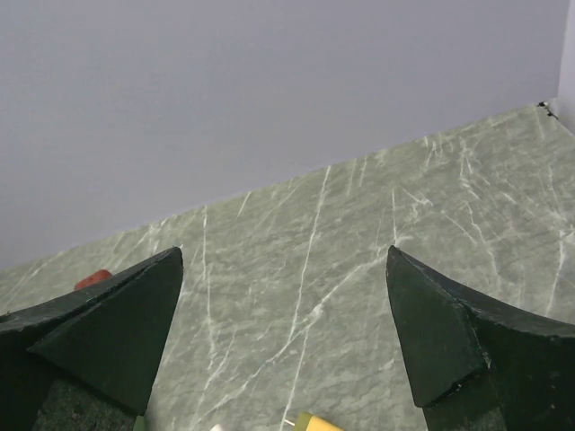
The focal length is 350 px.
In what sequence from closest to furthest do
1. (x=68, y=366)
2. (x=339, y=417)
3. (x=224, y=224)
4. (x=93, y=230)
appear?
(x=68, y=366), (x=339, y=417), (x=224, y=224), (x=93, y=230)

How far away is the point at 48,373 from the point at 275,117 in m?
0.513

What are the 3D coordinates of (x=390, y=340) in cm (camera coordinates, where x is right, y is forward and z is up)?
(10.0, 36.6, -13.2)

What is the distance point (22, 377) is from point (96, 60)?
1.759 feet

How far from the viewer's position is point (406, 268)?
0.398 feet

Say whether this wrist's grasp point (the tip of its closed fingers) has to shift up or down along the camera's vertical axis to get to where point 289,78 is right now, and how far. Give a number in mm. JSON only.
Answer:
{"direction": "up", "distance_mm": 214}

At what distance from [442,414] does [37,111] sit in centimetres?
65.6

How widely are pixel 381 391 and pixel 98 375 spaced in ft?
1.018

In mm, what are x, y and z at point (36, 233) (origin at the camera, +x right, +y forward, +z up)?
(-532, 721, -42)

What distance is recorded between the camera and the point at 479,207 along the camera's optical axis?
1.439 feet

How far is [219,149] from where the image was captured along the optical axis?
0.588m

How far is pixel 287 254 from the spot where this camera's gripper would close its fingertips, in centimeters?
35.5

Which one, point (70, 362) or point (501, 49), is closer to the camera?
point (70, 362)

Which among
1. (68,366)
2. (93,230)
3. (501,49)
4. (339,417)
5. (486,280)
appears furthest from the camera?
(93,230)

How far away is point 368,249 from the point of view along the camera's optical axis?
45.7 cm

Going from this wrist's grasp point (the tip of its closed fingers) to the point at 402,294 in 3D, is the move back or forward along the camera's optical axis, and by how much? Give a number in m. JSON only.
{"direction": "back", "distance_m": 0.023}

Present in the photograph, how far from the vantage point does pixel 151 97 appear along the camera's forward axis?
1.718ft

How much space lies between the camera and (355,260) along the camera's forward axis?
0.452 meters

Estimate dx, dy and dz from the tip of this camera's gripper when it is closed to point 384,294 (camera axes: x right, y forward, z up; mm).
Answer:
(109, 256, -75)

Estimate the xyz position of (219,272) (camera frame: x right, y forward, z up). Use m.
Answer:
(-0.111, 0.527, -0.088)

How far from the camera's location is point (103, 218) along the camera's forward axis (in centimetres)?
69.2

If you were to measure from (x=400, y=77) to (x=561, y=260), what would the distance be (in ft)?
1.028

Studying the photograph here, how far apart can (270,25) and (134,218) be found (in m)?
0.448

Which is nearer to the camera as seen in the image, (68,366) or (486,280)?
(68,366)

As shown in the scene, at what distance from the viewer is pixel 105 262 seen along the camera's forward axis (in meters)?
0.654

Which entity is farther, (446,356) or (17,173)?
(17,173)

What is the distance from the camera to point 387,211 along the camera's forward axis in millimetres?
490
